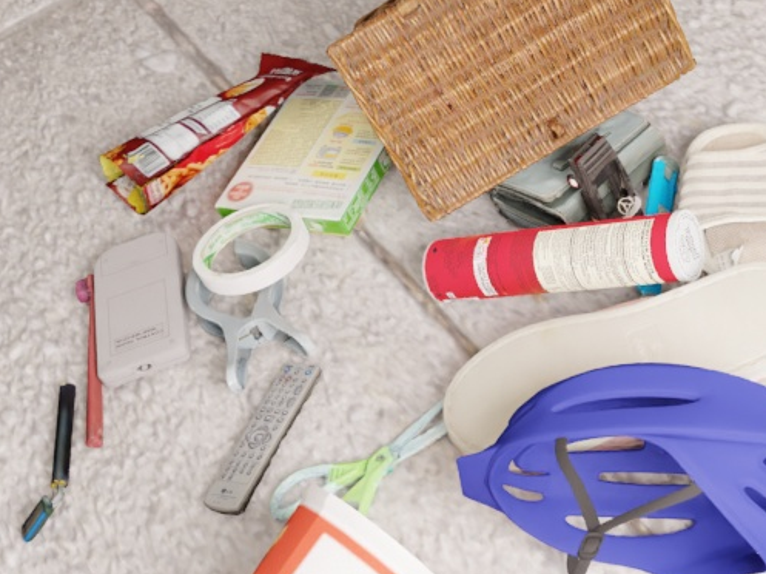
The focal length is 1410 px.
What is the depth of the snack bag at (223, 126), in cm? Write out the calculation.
Edges: (113, 191), (302, 60)
Physical size across the line of sight ≈ 20.9 cm
Size in pixels = sqrt((302 - 113)^2 + (191 - 60)^2) = 230 px
Distance from the camera = focal length * physical size / size in pixels = 1410 * 20.9 / 230 = 128.1 cm
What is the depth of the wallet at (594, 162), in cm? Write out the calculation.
Edges: (513, 225), (664, 139)
Physical size across the line of sight ≈ 14.2 cm
Size in pixels = sqrt((664 - 513)^2 + (225 - 139)^2) = 174 px
Distance from the camera = focal length * physical size / size in pixels = 1410 * 14.2 / 174 = 115.1 cm
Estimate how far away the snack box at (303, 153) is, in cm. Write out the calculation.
Edges: (324, 74), (230, 213)
Physical size across the line of sight ≈ 14.9 cm
Size in pixels = sqrt((324 - 230)^2 + (213 - 74)^2) = 168 px
Distance from the camera = focal length * physical size / size in pixels = 1410 * 14.9 / 168 = 125.1 cm
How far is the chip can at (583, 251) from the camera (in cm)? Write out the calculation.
Edges: (423, 274), (706, 244)
Physical size across the line of sight ≈ 21.1 cm
Size in pixels = sqrt((706 - 423)^2 + (274 - 244)^2) = 285 px
Distance from the camera = focal length * physical size / size in pixels = 1410 * 21.1 / 285 = 104.4 cm
